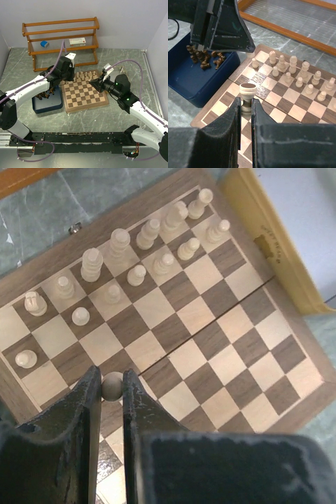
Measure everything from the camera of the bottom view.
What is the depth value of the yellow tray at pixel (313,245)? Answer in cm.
37.4 cm

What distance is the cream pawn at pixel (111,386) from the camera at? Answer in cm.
13.6 cm

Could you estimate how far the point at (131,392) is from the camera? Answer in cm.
10.6 cm

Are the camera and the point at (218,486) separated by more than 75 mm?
No

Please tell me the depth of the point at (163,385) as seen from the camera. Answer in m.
0.290 m

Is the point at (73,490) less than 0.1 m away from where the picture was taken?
Yes

